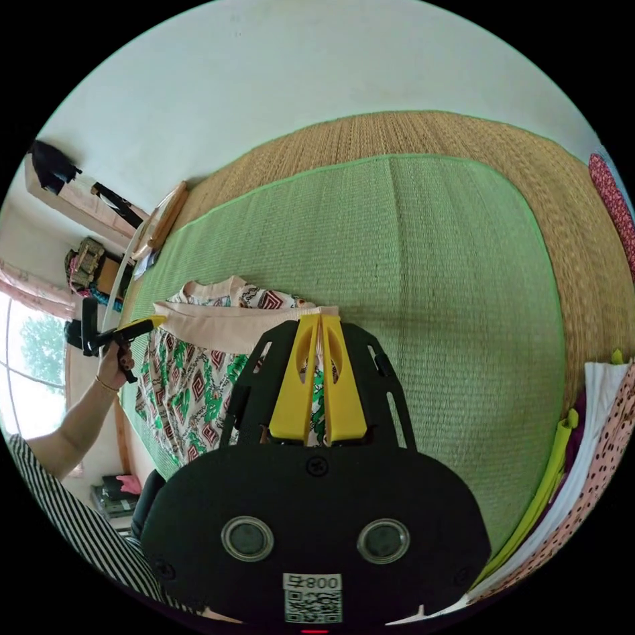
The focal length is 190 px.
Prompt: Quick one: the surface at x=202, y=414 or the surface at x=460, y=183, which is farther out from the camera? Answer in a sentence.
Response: The surface at x=202, y=414, it's more distant.

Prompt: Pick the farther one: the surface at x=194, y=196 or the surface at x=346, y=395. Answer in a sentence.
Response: The surface at x=194, y=196 is more distant.

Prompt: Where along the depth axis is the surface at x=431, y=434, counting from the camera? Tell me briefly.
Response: Looks like 13.8 cm.

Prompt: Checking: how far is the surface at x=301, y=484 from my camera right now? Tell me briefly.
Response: Close to 3.9 cm.

